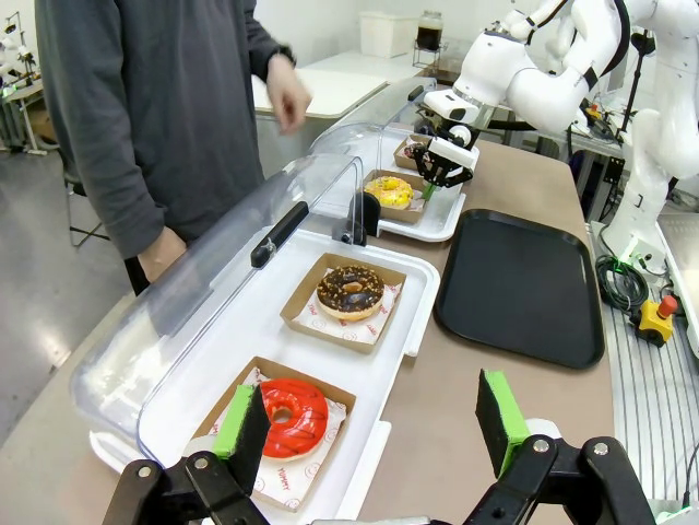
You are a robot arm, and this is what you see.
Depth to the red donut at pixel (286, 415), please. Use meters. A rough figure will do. 0.40 m.
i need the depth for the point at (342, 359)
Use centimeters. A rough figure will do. 49 cm.
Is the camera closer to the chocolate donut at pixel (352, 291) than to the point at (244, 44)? Yes.
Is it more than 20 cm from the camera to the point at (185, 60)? Yes.
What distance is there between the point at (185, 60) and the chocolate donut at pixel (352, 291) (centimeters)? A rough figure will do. 43 cm.
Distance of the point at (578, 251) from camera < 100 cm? Yes.
